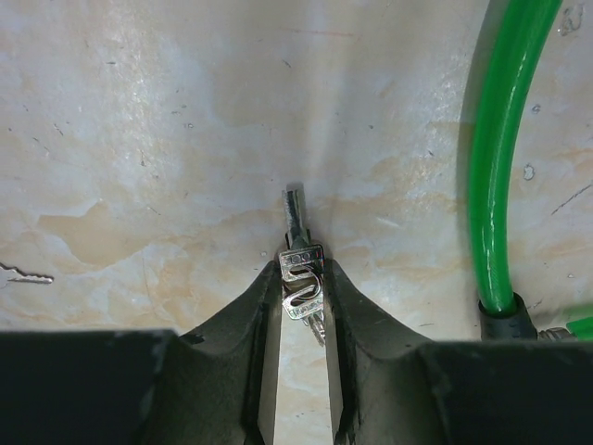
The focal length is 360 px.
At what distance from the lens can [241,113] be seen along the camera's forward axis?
11.8 cm

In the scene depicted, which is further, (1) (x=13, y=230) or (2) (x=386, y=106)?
(1) (x=13, y=230)

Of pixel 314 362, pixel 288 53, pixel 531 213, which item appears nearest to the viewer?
pixel 288 53

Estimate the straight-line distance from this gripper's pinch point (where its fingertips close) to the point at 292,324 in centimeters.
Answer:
3.6

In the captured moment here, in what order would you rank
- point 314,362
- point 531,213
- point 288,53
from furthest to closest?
1. point 314,362
2. point 531,213
3. point 288,53

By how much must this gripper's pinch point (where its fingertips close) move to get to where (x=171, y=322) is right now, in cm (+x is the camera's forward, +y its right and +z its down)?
(2.2, -6.2, 2.8)

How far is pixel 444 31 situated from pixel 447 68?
0.011 meters

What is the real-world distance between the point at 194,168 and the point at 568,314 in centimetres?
17.5

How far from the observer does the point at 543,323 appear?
0.166m

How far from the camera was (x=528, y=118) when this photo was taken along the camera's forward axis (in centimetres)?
11.6

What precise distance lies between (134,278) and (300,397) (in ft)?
0.366

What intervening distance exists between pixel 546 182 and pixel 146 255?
15.6 cm

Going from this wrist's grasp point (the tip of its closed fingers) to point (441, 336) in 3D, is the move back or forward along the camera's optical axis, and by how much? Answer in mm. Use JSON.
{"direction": "forward", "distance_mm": 23}

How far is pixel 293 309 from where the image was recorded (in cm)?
16.0

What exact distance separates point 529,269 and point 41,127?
192mm

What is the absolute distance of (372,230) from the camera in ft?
0.462

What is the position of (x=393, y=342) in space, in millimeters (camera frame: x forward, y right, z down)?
(71, 18, 23)

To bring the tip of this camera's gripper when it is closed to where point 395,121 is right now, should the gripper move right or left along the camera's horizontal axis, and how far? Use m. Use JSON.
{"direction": "right", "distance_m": 0.030}

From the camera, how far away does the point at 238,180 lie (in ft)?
0.428

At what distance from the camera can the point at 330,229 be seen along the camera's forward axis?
0.462ft

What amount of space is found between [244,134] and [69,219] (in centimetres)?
8.0

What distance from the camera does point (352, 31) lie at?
10.4 centimetres

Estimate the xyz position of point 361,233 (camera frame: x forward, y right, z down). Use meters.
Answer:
(0.142, 0.024, 0.004)

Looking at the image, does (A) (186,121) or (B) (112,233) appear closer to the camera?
(A) (186,121)

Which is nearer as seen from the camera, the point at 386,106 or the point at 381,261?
the point at 386,106

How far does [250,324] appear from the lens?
0.084m

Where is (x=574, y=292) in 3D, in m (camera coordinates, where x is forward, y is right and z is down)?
(0.156, 0.119, 0.030)
